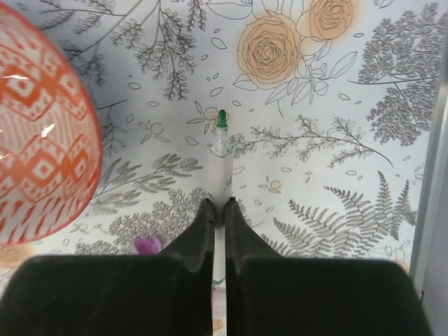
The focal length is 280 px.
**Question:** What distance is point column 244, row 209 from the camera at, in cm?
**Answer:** 21.3 centimetres.

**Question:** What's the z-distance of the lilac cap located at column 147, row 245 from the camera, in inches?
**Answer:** 8.2 inches.

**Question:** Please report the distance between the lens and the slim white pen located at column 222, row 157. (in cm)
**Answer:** 13.1 centimetres.

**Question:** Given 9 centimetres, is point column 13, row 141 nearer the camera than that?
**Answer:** No.

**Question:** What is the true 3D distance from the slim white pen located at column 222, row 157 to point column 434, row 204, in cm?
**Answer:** 21.0 centimetres.

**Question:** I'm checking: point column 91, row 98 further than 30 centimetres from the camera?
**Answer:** No.

